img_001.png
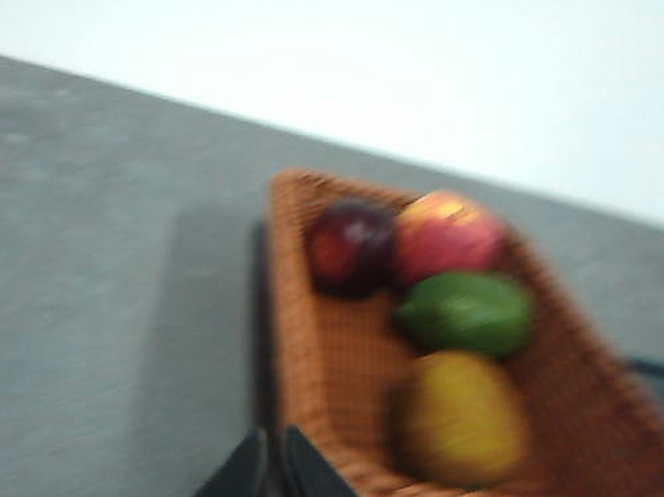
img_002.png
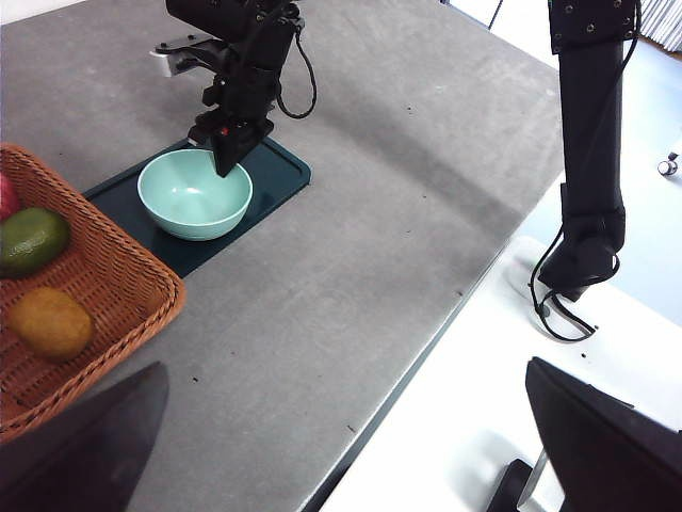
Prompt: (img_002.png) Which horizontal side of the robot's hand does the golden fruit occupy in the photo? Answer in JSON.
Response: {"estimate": "left"}

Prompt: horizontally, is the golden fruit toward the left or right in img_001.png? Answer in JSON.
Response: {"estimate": "right"}

